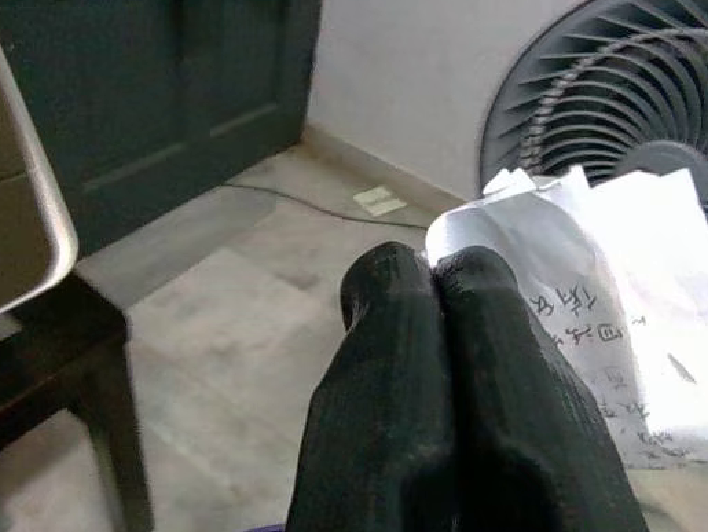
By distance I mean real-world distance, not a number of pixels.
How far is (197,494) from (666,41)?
0.806 metres

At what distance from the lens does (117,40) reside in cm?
93.2

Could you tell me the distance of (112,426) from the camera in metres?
0.597

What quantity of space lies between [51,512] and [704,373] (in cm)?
90.0

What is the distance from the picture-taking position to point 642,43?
0.339m

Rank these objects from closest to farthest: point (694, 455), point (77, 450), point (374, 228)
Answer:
point (694, 455) < point (77, 450) < point (374, 228)

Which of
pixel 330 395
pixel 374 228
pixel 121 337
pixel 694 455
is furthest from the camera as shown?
pixel 374 228

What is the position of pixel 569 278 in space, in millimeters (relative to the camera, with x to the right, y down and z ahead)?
(39, 2, 101)

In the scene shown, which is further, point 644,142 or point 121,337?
point 121,337

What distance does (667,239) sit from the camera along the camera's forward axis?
0.339 ft

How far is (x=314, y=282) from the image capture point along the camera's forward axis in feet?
3.810

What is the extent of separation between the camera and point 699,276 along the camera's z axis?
10.2 centimetres

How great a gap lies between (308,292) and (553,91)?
817 millimetres

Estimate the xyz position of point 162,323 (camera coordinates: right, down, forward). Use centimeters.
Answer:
(-34.1, 10.3, 103.0)

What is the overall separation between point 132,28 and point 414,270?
101.7 centimetres

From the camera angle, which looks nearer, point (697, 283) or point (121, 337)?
point (697, 283)

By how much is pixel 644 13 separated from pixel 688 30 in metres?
0.028

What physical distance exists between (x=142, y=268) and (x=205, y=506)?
1.586 ft

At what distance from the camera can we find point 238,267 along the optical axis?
1159 millimetres

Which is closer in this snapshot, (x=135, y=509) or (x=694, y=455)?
(x=694, y=455)

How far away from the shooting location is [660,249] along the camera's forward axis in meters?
0.103

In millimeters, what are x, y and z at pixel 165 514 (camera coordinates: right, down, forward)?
(-262, 347, 814)

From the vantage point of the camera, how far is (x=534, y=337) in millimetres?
68
